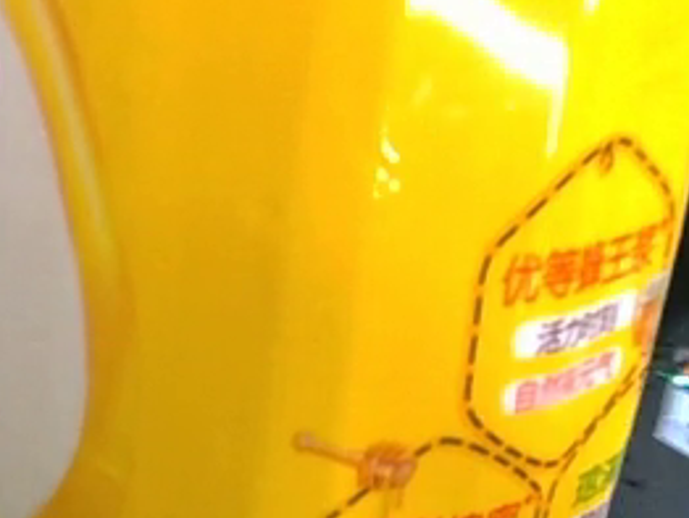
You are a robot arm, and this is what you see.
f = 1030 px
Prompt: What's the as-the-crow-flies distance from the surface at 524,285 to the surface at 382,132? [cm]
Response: 1.5

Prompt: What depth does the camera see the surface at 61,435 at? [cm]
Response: 7.4

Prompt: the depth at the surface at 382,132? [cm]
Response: 6.4

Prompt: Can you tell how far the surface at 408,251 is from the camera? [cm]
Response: 6.6

